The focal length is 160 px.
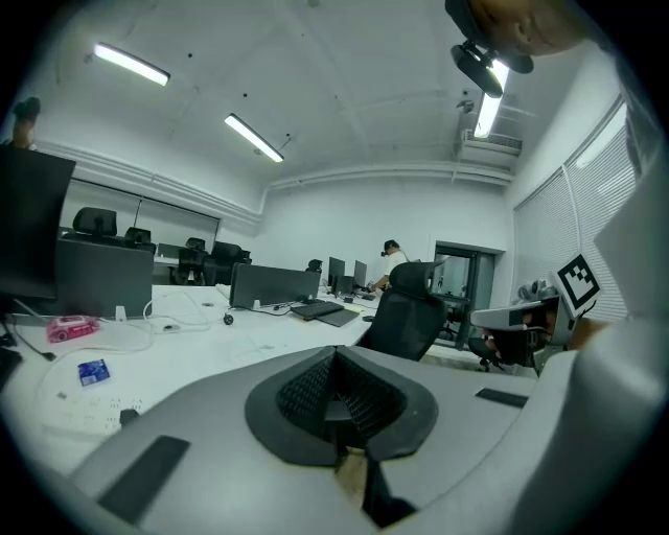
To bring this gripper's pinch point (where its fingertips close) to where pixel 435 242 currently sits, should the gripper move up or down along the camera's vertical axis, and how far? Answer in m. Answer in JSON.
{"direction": "up", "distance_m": 0.456}

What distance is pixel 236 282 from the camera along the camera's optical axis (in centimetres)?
72.2

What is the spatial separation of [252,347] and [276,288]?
1.771 feet

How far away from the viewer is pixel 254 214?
3385 millimetres

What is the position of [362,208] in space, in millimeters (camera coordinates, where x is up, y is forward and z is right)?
(1100, 2747, 516)

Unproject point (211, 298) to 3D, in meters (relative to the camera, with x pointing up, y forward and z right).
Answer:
(-0.186, 0.837, -0.765)

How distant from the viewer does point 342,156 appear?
2.818 m

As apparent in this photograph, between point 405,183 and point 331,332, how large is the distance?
111.41 inches

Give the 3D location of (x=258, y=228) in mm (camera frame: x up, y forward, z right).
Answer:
(1053, 3816, -1954)

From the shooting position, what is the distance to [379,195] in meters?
2.636

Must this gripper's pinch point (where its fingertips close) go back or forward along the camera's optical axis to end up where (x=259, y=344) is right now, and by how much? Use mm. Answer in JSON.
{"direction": "forward", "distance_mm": 383}

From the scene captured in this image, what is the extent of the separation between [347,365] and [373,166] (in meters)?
2.969

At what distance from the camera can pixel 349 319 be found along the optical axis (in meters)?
0.971

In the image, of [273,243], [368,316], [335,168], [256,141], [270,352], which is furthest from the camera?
[273,243]

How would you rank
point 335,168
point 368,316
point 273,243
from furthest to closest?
point 273,243, point 335,168, point 368,316

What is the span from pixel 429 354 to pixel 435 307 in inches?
91.19

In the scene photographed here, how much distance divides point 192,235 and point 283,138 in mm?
2742

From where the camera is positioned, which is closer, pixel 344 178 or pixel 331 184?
pixel 344 178

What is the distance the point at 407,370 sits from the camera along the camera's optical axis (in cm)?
6.6

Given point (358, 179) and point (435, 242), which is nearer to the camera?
point (435, 242)

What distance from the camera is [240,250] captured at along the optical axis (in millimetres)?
1582

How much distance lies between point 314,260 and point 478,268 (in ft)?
9.043

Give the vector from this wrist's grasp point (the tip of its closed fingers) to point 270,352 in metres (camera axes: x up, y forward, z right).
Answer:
(-0.215, 0.339, -0.211)

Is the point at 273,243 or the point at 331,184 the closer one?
the point at 331,184

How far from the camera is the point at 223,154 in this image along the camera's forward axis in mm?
2309

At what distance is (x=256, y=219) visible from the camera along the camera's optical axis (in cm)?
360.8

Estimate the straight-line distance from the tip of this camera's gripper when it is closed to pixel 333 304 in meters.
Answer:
1.067
